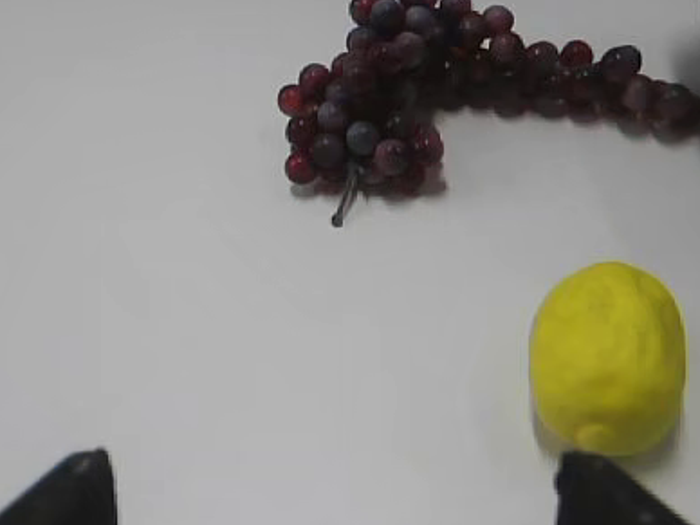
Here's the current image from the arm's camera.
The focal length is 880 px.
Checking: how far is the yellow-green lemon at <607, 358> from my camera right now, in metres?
0.339 m

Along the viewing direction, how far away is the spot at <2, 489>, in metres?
0.362 m

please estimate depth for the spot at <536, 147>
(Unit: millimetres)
496 mm

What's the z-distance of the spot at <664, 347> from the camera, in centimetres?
34.6 cm

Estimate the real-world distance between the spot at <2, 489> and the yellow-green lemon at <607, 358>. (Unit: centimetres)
24.9 cm

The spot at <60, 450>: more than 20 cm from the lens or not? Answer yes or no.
Yes

